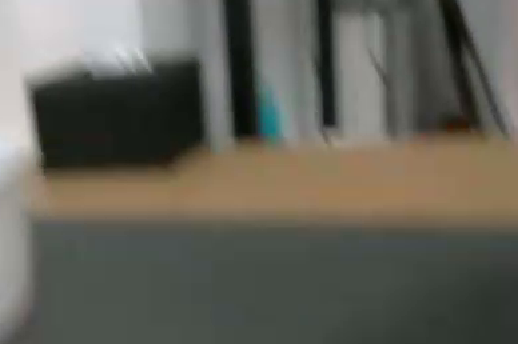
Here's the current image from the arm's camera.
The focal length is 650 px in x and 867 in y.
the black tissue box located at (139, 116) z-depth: 798 mm.
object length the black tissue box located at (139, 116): 217 mm.
